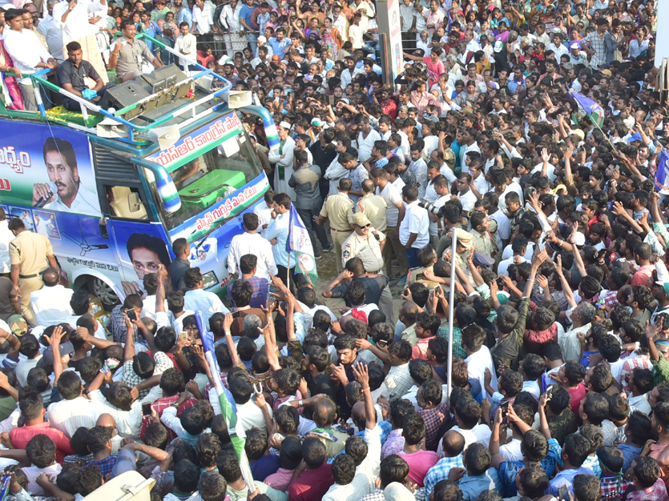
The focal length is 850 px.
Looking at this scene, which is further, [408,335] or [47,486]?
[408,335]

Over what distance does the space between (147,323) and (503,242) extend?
154 inches

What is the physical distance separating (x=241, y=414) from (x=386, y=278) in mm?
3727

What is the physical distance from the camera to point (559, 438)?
5.23 m

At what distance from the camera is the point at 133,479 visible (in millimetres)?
3517

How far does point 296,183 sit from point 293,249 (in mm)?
2619

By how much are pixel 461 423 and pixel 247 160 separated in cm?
490

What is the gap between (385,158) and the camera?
35.1 feet

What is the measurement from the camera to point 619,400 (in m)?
5.14

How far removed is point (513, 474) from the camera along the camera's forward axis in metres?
4.98

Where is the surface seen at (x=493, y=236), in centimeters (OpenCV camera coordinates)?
(163, -14, 868)

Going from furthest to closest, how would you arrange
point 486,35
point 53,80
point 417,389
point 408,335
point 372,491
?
point 486,35 > point 53,80 > point 408,335 > point 417,389 > point 372,491

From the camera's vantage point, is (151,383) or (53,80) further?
(53,80)

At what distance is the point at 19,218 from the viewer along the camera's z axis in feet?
28.9

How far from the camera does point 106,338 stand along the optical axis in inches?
299

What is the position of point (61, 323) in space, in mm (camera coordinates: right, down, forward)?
(-2326, 628, 7365)

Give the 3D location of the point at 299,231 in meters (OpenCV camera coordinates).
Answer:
(-0.34, -0.18, 8.35)

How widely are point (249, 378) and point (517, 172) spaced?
490 cm

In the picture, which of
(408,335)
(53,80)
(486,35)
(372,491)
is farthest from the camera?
(486,35)

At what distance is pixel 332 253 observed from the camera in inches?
464

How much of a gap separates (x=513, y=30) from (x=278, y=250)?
9.38 meters

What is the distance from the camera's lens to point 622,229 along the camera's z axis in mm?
7524

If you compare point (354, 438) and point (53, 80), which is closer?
point (354, 438)
